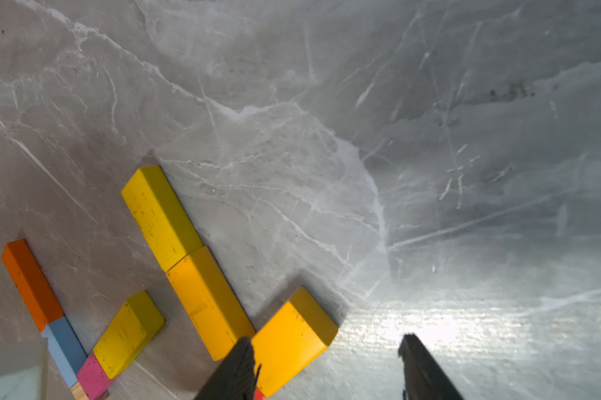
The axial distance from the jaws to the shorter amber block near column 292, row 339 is 0.041 metres.
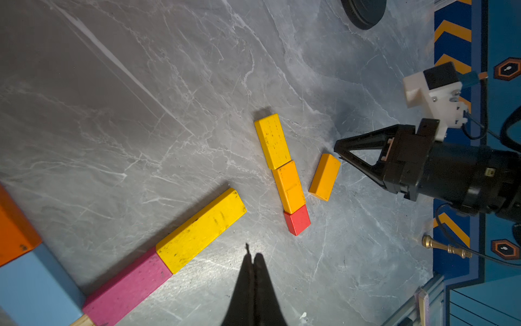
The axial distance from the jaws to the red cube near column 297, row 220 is 0.122 metres.
